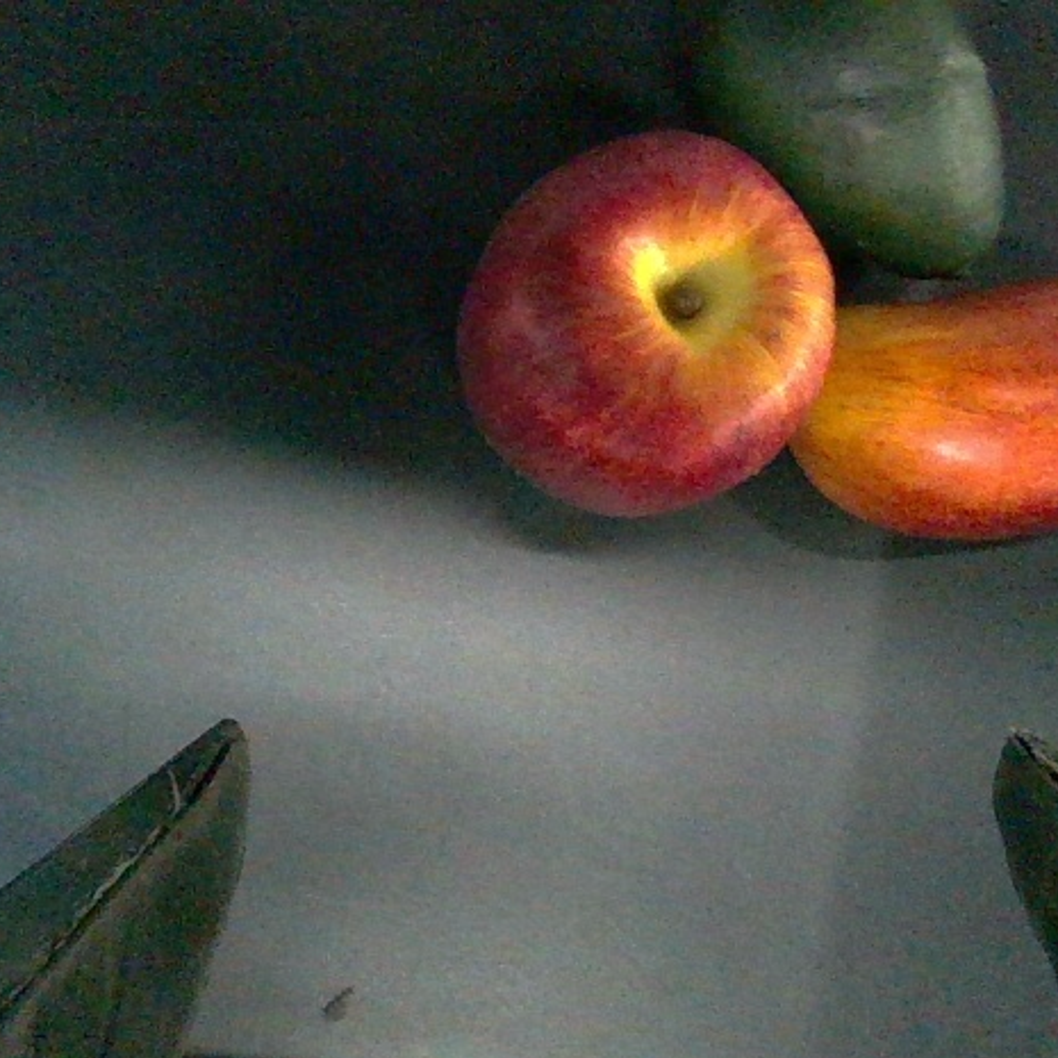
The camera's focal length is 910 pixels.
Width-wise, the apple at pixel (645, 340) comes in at 8 cm.
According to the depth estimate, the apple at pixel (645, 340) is 17 cm from the camera.
